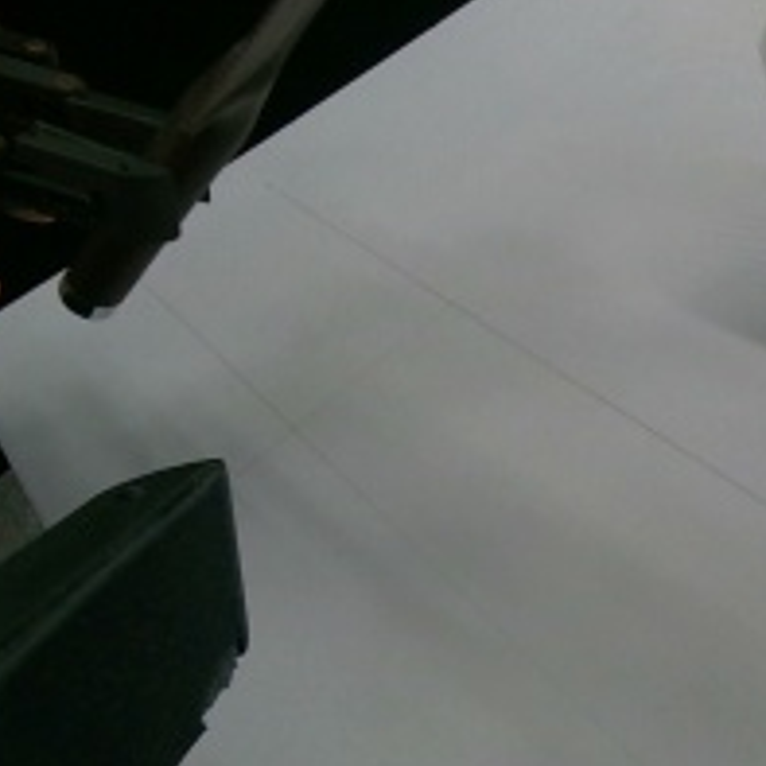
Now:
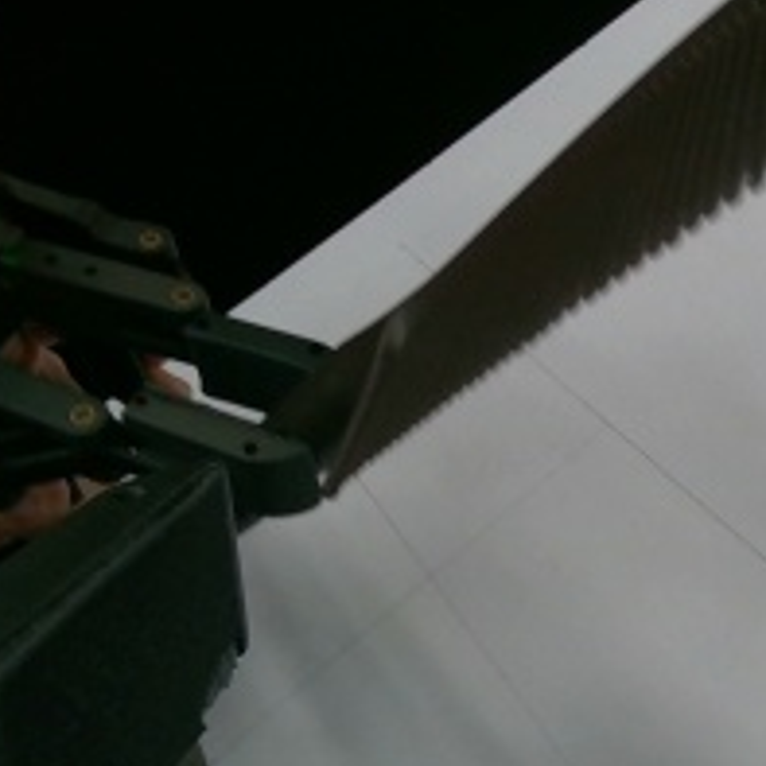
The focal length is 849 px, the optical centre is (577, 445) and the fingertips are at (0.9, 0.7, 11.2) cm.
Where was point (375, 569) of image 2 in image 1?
[243, 429]
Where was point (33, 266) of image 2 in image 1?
out of view
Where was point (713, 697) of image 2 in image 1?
[539, 484]
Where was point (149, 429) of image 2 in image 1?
[40, 153]
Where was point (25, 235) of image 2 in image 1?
out of view
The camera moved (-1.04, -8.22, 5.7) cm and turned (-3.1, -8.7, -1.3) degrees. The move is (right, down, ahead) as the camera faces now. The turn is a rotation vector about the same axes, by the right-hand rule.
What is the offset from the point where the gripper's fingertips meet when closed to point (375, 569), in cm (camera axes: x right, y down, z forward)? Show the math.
Match in image 1: (243, 429)
Lens distortion: small
Corrected for the turn = (243, 429) rotated by (3.1, 8.7, 1.3) degrees = (385, 379)
Shift in y = 379 - 569 = -190 px
Pixels from centre = 379 - 445 = -66 px
Depth = (focal length * move down - pixels from centre * move ahead) / shift = (849 * (-8.22) - (-66) * 5.7) / (-190) = (-6978.78 - (-376.2)) / (-190) = -6602.58 / (-190) = 34.8 cm
Right of the camera = (x - centre x) * depth / focal length = (375 - 577) * 34.8 / 849 = -8.3 cm
Down from the camera = (y - centre y) * depth / focal length = (569 - 445) * 34.8 / 849 = 5.1 cm
From the fingertips = (right, down, depth) - fingertips = (-8.3, 5.1, 34.8) - (0.9, 0.7, 11.2) = (-9.2, 4.4, 23.6) cm
Between the fingers? no
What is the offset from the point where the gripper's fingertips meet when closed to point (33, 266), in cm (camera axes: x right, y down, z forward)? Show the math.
Match in image 1: out of view, so can't triangulate
Estimated depth: about 19.6 cm
Right of the camera: about -12.7 cm
Down from the camera: about -4.2 cm
From the fingertips = (right, down, depth) - fingertips = (-12.7, -4.2, 19.6) - (0.9, 0.7, 11.2) = (-13.6, -4.9, 8.4) cm
Between the fingers? no
